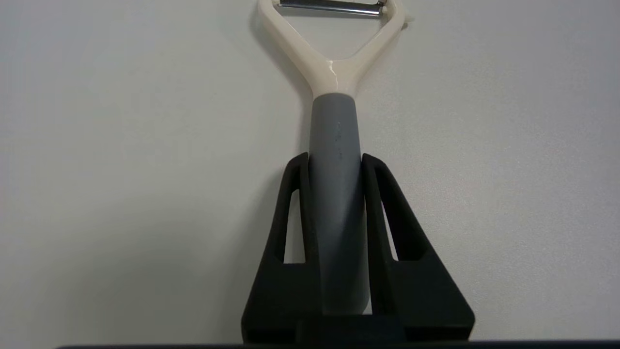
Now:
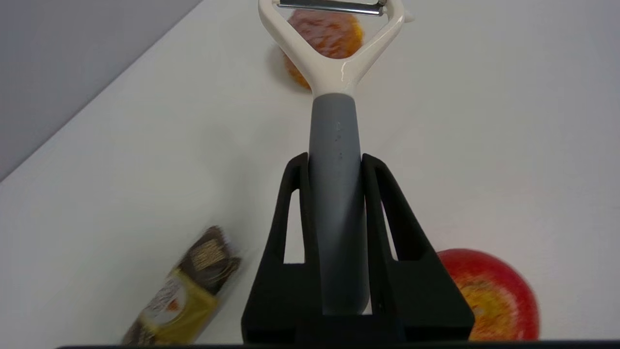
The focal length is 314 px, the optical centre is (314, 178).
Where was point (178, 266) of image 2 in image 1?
out of view
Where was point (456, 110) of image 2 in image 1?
[156, 279]
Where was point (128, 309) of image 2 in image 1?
out of view
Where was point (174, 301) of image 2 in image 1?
out of view
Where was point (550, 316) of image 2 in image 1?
out of view
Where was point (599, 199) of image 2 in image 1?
out of view
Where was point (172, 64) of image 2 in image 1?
out of view
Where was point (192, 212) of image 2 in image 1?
out of view
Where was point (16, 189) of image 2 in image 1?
out of view
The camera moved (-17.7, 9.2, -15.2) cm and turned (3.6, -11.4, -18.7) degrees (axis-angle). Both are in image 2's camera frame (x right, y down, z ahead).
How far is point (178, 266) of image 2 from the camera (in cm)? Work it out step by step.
Match in image 1: out of view, so can't triangulate
Depth ≈ 23.3 cm
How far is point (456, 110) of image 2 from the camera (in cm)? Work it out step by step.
Match in image 1: (156, 279)
Lens distortion: small
Corrected for the turn = (156, 279) rotated by (-3.6, 11.4, 18.7) degrees = (201, 248)
Disparity in x = 201 - 456 = -255 px
Pixels from centre = 201 - 314 = -113 px
Depth = (focal length × move right - pixels from centre × move ahead) / disparity = (314 × (-17.7) - (-113) × (-15.2)) / (-255) = (-5557.8 - 1717.6) / (-255) = -7275.4 / (-255) = 28.5 cm
